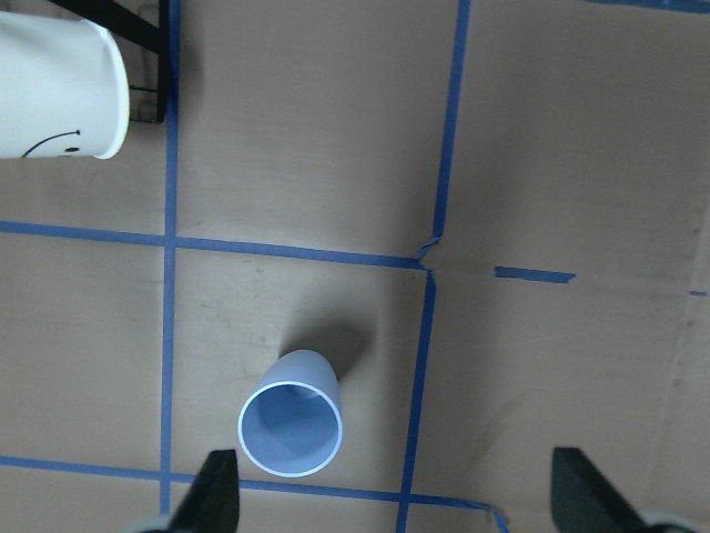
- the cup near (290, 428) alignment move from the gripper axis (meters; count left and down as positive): [0.07, 0.11]
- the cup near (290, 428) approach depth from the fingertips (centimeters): 28
